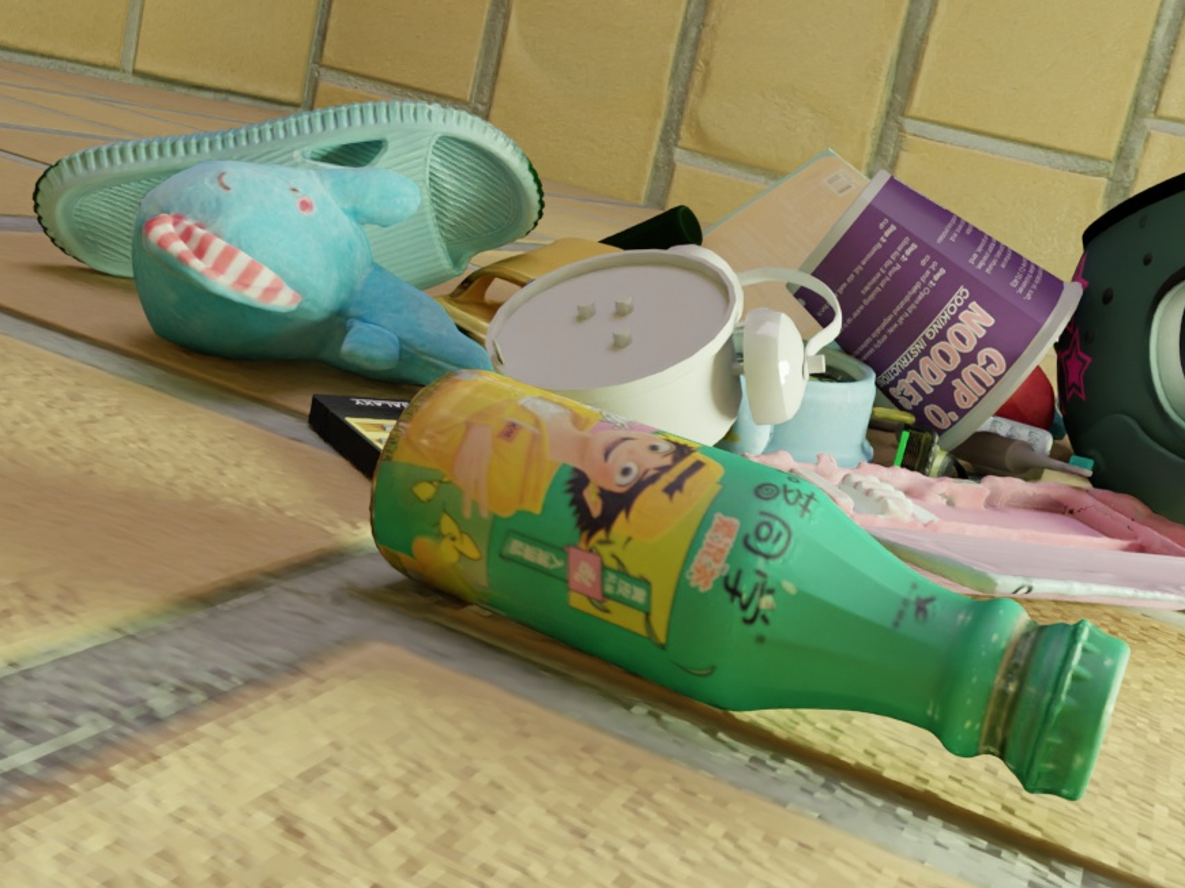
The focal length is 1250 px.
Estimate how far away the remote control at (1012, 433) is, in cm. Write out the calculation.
Opposite edges: (984, 421), (1050, 454)
True span across the line of sight ≈ 4.7 cm
Apparent span = √((1050 − 984)² + (454 − 421)²) = 74 px
Depth = focal length × true span ÷ apparent span = 1250 × 4.7 ÷ 74 = 79.4 cm
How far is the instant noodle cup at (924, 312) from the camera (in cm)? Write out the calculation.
Opposite edges: (832, 226), (1023, 379)
True span across the line of sight ≈ 13.4 cm
Apparent span = √((1023 − 832)² + (379 − 226)²) = 245 px
Depth = focal length × true span ÷ apparent span = 1250 × 13.4 ÷ 245 = 68.4 cm
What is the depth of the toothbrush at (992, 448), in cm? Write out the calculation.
Opposite edges: (895, 454), (1088, 469)
True span across the line of sight ≈ 10.8 cm
Apparent span = √((1088 − 895)² + (469 − 454)²) = 194 px
Depth = focal length × true span ÷ apparent span = 1250 × 10.8 ÷ 194 = 69.6 cm
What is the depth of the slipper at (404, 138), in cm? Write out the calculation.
Opposite edges: (33, 193), (544, 193)
True span across the line of sight ≈ 28.5 cm
Apparent span = 544 − 33 = 511 px
Depth = focal length × true span ÷ apparent span = 1250 × 28.5 ÷ 511 = 69.7 cm
